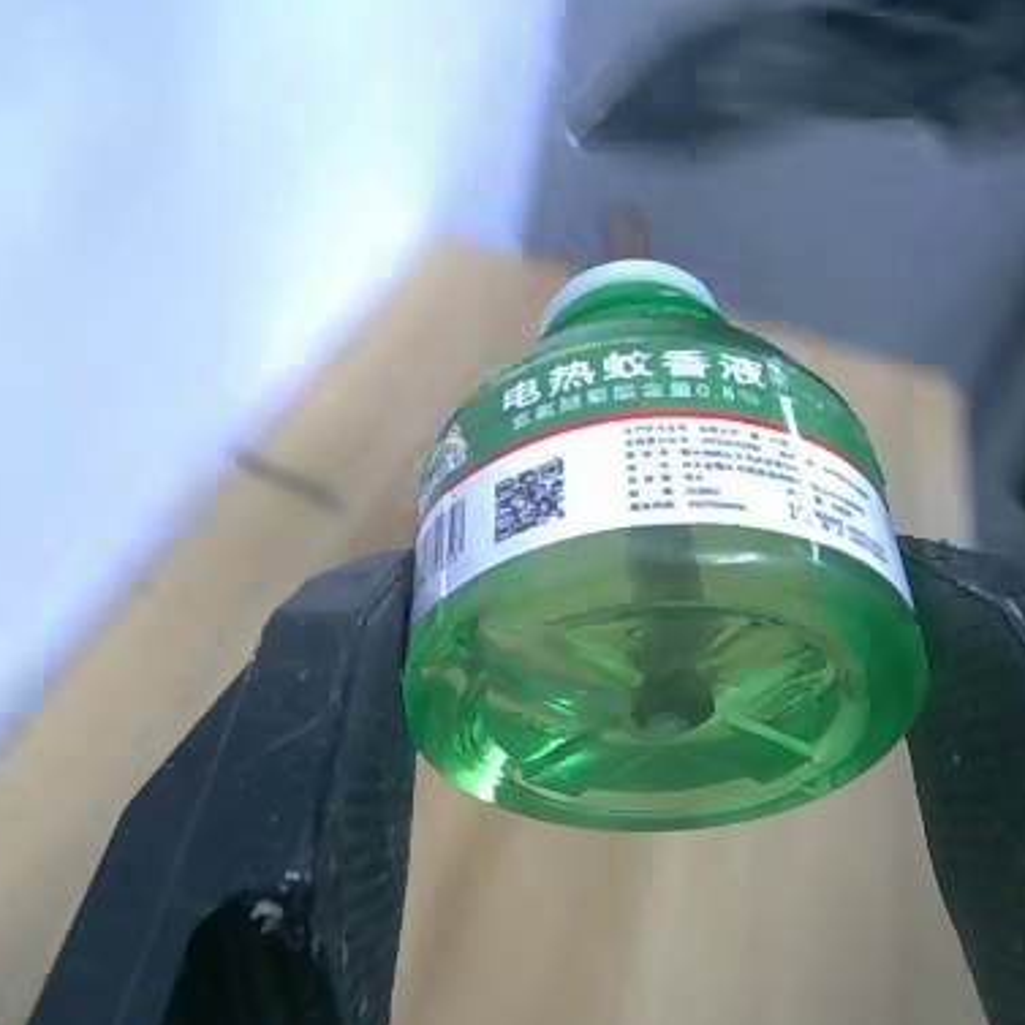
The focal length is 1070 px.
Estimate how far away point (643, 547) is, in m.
0.075
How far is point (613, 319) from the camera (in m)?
0.094
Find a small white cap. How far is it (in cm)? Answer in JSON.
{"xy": [629, 270], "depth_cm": 11.4}
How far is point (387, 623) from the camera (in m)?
0.084
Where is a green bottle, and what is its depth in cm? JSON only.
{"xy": [664, 637], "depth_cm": 7.9}
